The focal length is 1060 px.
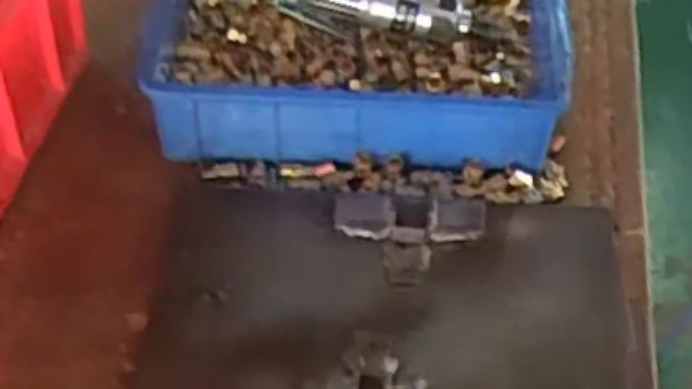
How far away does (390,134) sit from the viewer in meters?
0.737

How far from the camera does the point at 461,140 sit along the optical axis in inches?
29.22

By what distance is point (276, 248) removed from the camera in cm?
71.1

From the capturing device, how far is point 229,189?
0.745 meters

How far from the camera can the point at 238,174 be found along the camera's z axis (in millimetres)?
758

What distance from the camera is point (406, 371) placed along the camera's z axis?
653 mm

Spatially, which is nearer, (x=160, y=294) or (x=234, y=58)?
(x=160, y=294)

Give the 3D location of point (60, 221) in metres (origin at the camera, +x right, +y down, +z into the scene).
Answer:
(-0.197, 0.018, 0.753)

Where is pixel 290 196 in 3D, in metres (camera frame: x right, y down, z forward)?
(-0.038, 0.001, 0.745)

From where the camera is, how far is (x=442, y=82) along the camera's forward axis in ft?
2.579

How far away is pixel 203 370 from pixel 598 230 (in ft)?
0.930

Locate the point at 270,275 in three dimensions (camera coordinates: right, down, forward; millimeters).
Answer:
(-48, 52, 698)

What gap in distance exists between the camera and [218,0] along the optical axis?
815mm

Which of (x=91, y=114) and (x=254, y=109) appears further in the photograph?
(x=91, y=114)

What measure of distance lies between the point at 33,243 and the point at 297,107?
0.201 metres

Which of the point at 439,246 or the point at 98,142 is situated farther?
the point at 98,142

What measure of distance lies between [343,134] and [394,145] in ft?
0.123

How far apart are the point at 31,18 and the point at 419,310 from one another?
12.87 inches

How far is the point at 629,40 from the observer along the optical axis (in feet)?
2.864

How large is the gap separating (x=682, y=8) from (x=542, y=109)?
1420 mm

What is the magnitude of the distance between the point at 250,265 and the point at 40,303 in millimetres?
136
